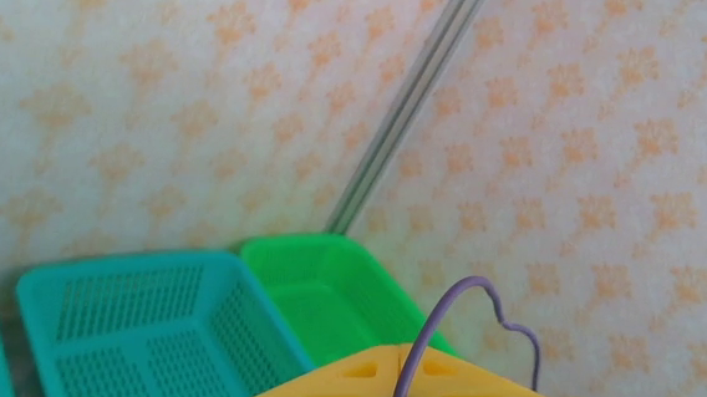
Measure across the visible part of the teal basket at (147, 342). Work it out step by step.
Physical span ≈ 25.9 cm
Edge pixels: (45, 390), (283, 322)
Span in the image = sqrt((283 - 45)^2 + (390 - 322)^2) = 248 px
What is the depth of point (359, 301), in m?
0.873
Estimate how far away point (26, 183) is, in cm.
48.7
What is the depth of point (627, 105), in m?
0.632
